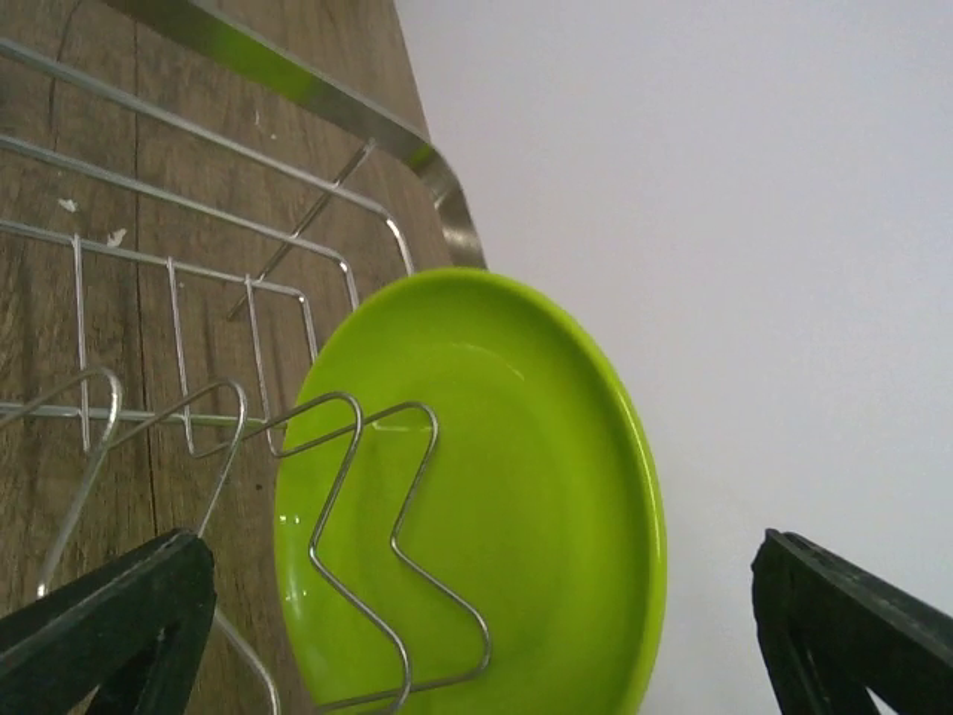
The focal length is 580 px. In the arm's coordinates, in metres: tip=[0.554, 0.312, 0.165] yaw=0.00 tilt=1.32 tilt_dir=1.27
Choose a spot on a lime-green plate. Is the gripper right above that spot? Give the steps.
Lime-green plate: pixel (533, 514)
Spot straight below the gripper: (105, 695)
Gap right in the picture ~ 0.054 m
Gap up in the picture ~ 0.041 m
Picture right, in the arm's axes = (cos(yaw), sin(yaw)) = (cos(0.00), sin(0.00)) = (1.000, 0.000)
Picture up, in the arm's axes = (-sin(yaw), cos(yaw)) = (0.000, 1.000)
Move = gap right * picture right + gap up * picture up = 0.054 * (1.000, 0.000) + 0.041 * (0.000, 1.000) = (0.054, 0.041) m
New position = tip + move = (0.554, 0.312) + (0.054, 0.041) = (0.608, 0.353) m
Distance to move = sqrt(0.054**2 + 0.041**2) = 0.068 m
Lined up (within 0.02 m)? 0.068 >= 0.02, so no
